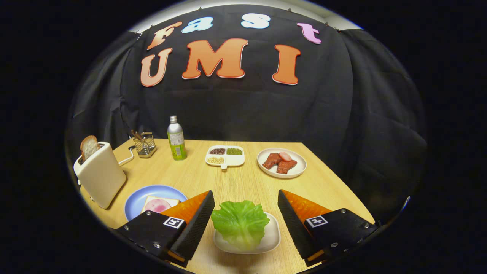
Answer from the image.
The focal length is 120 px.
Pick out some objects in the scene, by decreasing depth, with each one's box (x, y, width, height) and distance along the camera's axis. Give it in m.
ham slice: [279, 152, 13, 10]; 0.476 m
brown cooked meat: [263, 153, 19, 16]; 0.474 m
white divided tray: [205, 145, 40, 24]; 0.472 m
white round plate: [257, 148, 50, 30]; 0.454 m
brown cooked meat: [277, 160, 20, 14]; 0.439 m
metal wire basket: [132, 132, 25, 26]; 0.436 m
green silver bottle: [167, 116, 20, 45]; 0.406 m

